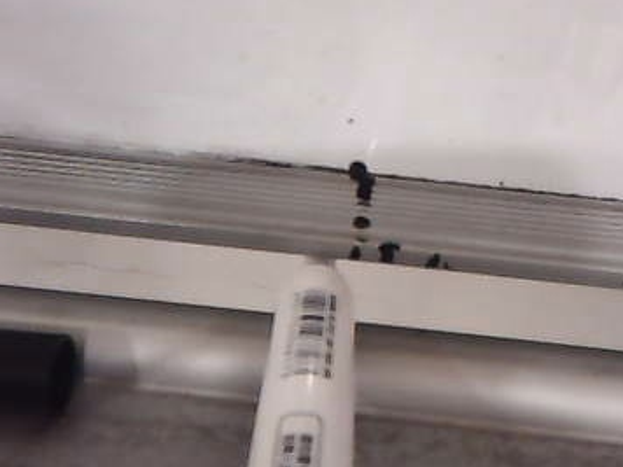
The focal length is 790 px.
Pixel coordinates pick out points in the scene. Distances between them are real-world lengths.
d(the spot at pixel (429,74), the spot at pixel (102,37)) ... 0.057 metres.
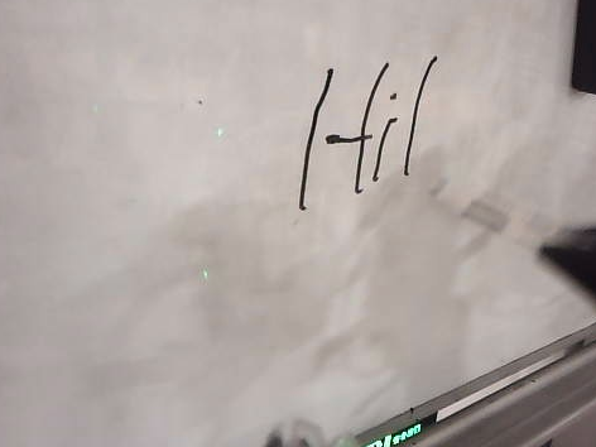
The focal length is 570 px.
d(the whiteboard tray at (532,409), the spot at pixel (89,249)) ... 0.503 metres.
